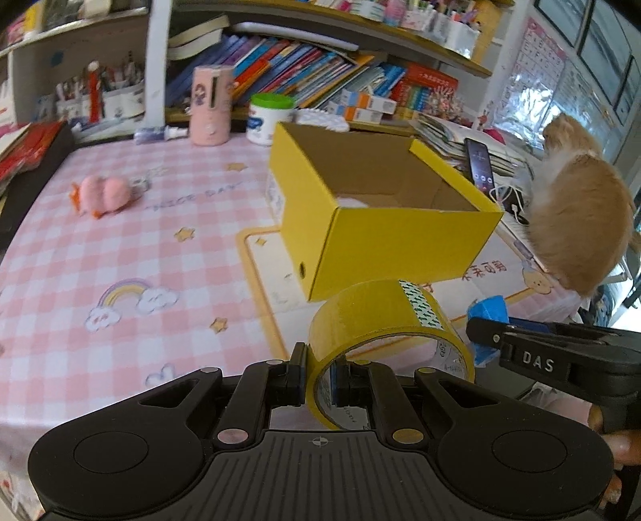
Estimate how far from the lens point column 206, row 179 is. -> 443 millimetres
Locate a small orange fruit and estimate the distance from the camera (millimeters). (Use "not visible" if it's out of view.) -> not visible
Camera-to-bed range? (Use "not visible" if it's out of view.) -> not visible
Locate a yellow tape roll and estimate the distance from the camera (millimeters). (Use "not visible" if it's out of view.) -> column 385, row 333, 108 millimetres
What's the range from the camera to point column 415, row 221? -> 273 millimetres
